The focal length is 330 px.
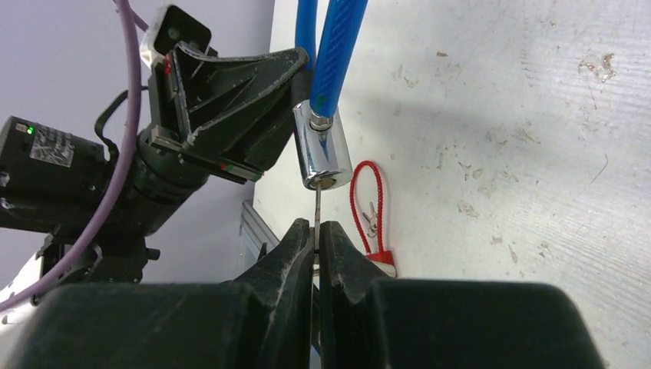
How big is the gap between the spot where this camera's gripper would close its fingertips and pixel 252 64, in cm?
11.2

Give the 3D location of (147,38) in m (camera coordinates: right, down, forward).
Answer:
(-0.137, -0.113, 0.257)

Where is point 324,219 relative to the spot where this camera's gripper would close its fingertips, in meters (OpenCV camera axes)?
(0.005, 0.033, 0.332)

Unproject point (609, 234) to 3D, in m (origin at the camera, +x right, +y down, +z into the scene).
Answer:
(0.177, 0.031, 0.204)

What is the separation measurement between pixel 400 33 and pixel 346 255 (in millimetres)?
308

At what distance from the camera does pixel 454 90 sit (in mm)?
290

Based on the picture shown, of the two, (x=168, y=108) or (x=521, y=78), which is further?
(x=521, y=78)

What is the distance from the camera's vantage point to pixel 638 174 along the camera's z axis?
0.191 m

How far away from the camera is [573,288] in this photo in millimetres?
221

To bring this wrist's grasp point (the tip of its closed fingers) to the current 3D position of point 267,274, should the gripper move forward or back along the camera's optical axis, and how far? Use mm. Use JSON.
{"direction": "back", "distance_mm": 66}

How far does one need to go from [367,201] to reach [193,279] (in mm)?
551

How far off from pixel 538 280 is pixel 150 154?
290mm

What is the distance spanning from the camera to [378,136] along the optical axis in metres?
0.375

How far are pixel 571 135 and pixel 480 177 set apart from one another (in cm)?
7.1

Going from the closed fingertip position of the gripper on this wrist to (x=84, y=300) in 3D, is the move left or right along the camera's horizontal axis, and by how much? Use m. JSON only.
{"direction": "left", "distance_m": 0.021}

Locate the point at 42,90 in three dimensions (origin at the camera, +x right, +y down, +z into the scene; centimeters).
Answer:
(-42.4, -14.1, 49.7)

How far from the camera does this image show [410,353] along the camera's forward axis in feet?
0.098

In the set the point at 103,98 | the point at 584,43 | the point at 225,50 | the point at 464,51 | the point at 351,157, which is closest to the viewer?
the point at 584,43

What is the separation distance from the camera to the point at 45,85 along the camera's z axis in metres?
0.497

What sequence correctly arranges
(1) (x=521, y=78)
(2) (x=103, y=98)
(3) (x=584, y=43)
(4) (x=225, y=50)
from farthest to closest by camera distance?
(4) (x=225, y=50)
(2) (x=103, y=98)
(1) (x=521, y=78)
(3) (x=584, y=43)

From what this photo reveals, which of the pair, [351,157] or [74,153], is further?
[351,157]

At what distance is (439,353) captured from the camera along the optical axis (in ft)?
0.098

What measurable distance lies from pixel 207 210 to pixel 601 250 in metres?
0.671

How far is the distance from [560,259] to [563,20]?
160 millimetres

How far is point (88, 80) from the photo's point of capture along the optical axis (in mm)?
521

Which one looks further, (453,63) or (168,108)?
(453,63)

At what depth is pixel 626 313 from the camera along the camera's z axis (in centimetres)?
19.9
